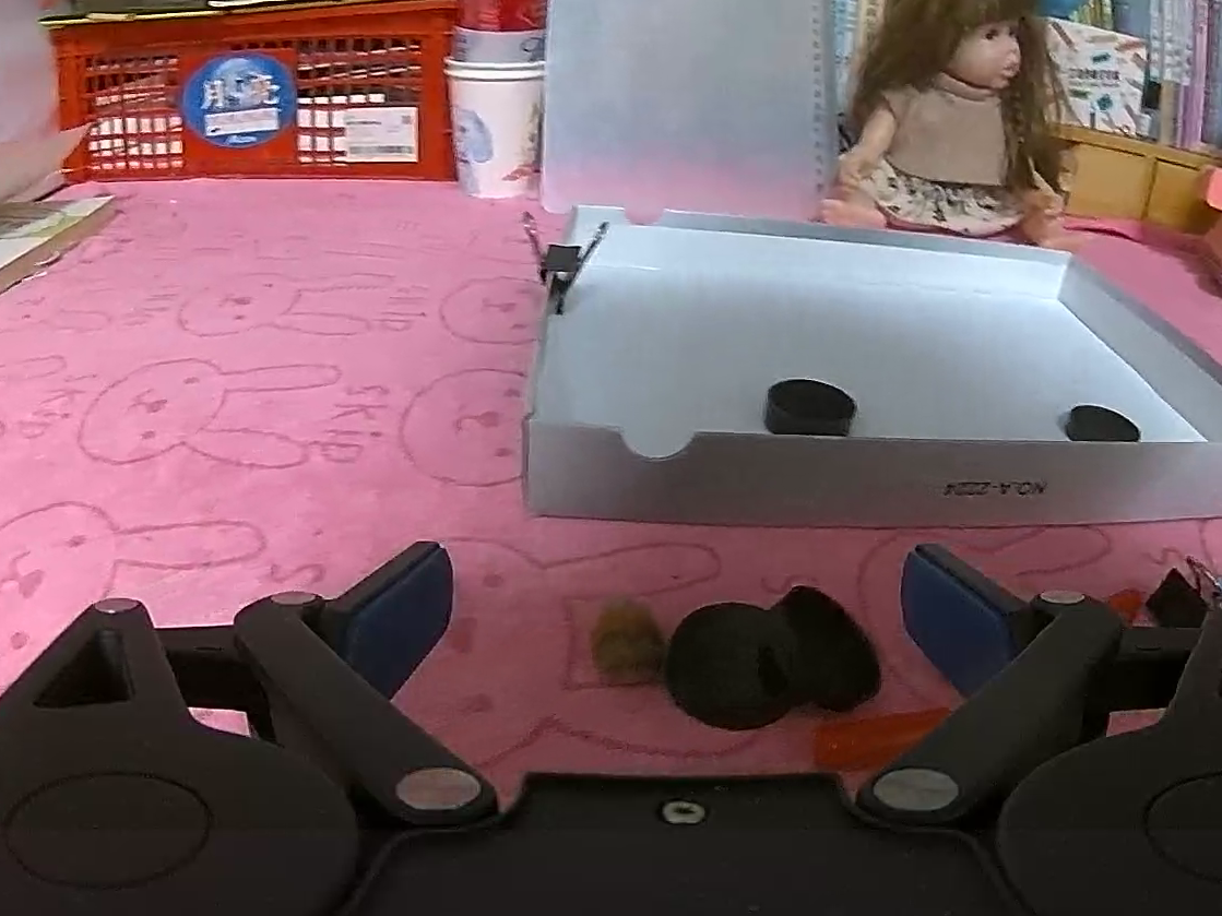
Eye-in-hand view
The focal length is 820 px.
Prompt: open gripper how much for the small brown walnut-like ball at (629,646)?
Response: 2 centimetres

Prompt: what is distance of the black binder clip at (562,261) to the camera
Response: 35 centimetres

Prompt: Estimate how far the small brown walnut-like ball at (629,646) lies from the black binder clip at (562,261) in the physical scene.
Response: 20 centimetres

